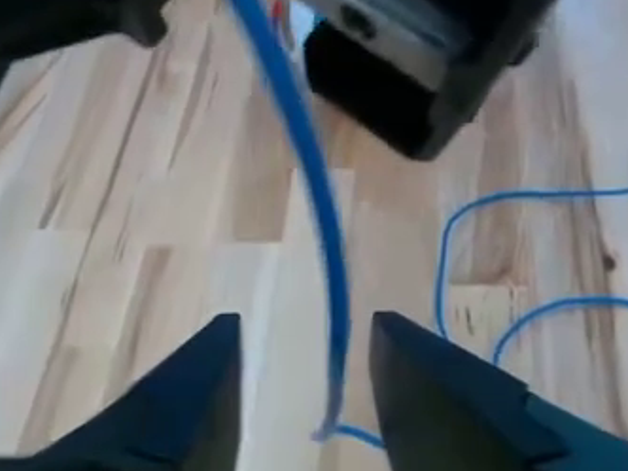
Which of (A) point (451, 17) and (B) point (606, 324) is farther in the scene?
(B) point (606, 324)

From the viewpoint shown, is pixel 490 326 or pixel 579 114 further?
pixel 579 114

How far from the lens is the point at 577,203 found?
1.113ft

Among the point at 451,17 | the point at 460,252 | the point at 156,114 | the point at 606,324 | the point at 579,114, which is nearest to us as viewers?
the point at 451,17

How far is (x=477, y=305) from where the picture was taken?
318 mm

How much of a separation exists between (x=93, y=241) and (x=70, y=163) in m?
0.077

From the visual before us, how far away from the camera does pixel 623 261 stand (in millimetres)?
317

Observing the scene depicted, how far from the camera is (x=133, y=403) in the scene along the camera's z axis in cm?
6.9

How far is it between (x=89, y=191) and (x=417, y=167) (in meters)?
0.218

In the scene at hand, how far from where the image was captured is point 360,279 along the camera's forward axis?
33.7 cm

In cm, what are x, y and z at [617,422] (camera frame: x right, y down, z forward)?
(12.9, 8.1, 27.7)

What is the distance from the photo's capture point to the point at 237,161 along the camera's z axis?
0.399 meters

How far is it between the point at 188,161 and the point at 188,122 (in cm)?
3.7

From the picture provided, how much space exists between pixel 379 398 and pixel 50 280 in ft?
1.068

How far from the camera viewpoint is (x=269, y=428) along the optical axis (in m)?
0.300

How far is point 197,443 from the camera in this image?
63 mm

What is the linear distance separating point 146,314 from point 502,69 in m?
0.301

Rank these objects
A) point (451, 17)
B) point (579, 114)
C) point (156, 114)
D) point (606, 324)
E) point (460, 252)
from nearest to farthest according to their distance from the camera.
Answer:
point (451, 17) → point (606, 324) → point (460, 252) → point (579, 114) → point (156, 114)

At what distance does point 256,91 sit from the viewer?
0.431m

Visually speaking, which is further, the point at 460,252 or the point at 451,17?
the point at 460,252

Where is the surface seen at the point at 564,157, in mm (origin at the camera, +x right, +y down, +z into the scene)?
(137, -43, 356)

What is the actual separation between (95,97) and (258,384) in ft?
0.907

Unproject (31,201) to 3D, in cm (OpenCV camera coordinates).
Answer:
(-20.1, -2.4, 41.4)
